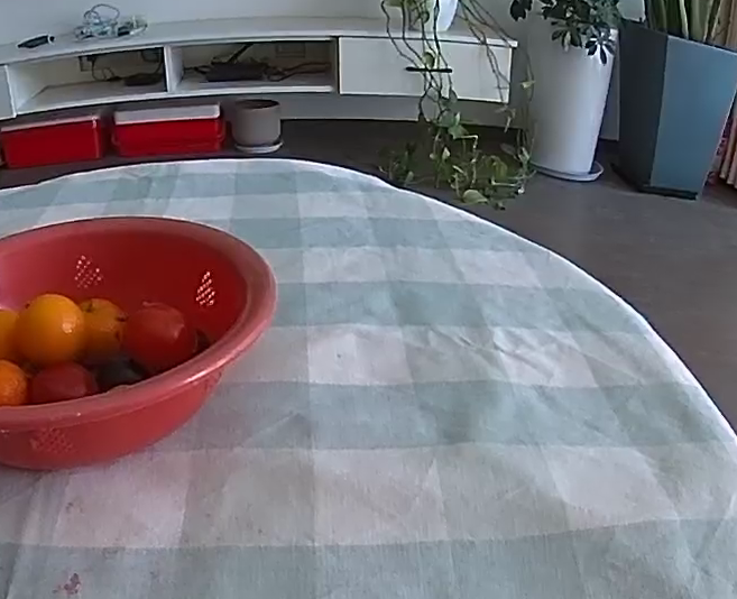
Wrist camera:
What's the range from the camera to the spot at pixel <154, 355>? I'd say 30.3 cm.
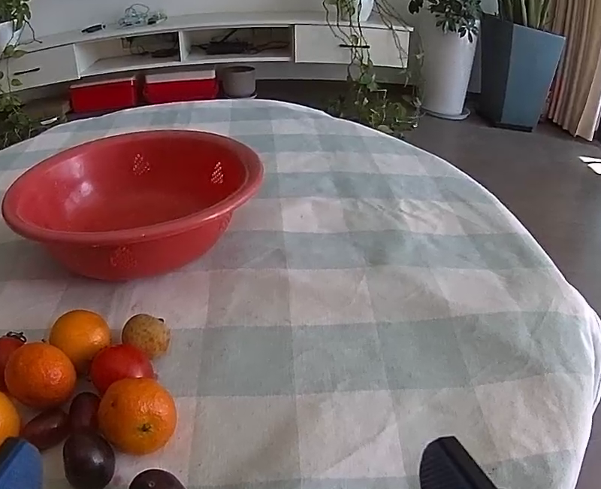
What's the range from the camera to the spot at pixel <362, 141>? I'd say 54.8 cm.
